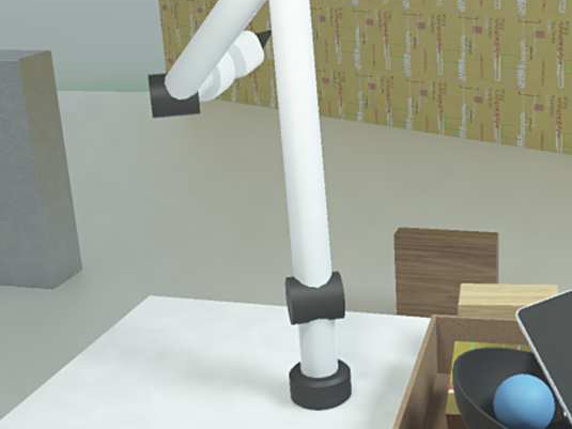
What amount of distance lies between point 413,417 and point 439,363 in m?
0.169

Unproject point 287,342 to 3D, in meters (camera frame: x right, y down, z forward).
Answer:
(0.002, 0.163, 1.250)

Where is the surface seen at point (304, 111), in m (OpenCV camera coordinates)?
(0.019, -0.106, 1.020)

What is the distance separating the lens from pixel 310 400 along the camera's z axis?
1077 mm

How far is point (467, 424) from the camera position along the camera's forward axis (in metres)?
0.854

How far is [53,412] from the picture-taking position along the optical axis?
44.43 inches

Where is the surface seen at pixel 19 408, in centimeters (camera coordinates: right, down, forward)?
(-30.2, 22.0, 114.5)

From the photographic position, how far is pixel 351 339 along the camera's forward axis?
1245 millimetres

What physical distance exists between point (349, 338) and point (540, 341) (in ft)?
1.087

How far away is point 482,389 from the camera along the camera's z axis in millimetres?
944

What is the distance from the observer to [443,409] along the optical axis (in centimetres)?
105.9

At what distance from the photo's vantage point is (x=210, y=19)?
1097 mm

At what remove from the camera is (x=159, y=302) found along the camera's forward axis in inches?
55.34

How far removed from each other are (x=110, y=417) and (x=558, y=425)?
0.487 m

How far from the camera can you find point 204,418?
1.087m
